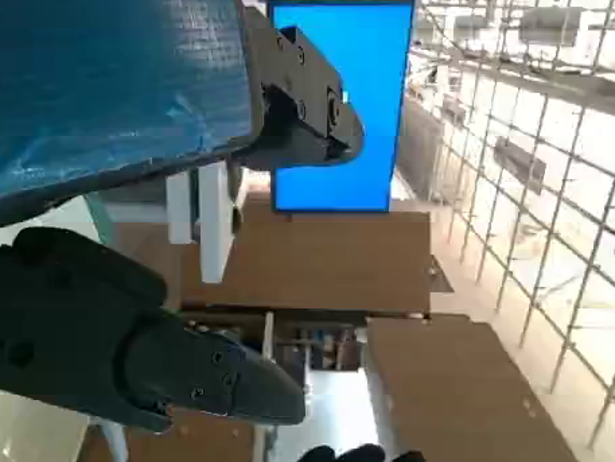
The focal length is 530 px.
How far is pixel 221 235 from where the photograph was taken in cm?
149.1

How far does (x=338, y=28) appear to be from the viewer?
141.3 cm

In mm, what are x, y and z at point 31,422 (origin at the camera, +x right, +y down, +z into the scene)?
(-221, 153, 397)

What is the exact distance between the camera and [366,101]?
1.507m

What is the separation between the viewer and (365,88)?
148.9 centimetres

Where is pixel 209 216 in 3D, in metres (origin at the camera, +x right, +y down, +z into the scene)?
(-0.272, -0.040, 1.450)

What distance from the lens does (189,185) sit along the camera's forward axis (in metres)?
1.421

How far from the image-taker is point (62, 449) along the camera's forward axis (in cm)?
39.2

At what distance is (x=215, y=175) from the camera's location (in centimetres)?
141.2

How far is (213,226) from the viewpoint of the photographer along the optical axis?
1461 millimetres

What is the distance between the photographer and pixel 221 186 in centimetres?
145.3
